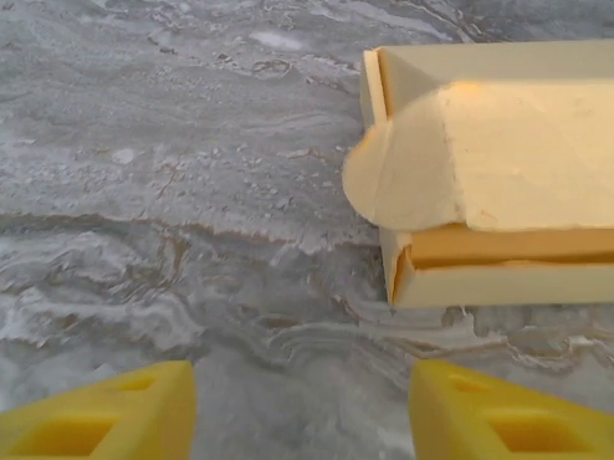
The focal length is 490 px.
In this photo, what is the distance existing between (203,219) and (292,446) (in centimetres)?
9.9

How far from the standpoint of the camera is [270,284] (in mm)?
195

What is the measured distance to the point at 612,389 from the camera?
0.171 meters

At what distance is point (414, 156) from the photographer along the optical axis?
0.369 ft

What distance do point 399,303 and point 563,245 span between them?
5.5cm

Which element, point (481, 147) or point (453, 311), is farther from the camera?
point (453, 311)

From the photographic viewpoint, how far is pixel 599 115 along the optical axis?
10.7 cm

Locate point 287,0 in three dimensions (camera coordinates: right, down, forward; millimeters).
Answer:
(-12, -147, 305)

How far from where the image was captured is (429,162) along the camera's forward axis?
109 millimetres

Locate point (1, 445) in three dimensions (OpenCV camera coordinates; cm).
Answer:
(-3.9, 2.7, 6.2)

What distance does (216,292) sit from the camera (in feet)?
0.632

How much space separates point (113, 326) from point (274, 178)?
93 mm

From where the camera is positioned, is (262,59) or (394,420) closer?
(394,420)

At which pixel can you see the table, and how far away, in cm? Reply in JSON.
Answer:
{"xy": [139, 92], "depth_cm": 25.9}

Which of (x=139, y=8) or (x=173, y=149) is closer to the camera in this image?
(x=173, y=149)

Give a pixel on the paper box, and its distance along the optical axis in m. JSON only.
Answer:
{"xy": [549, 153], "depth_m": 0.105}

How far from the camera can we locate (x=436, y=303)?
17.3cm

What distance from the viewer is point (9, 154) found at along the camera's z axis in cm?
23.5

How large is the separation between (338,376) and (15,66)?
0.827ft
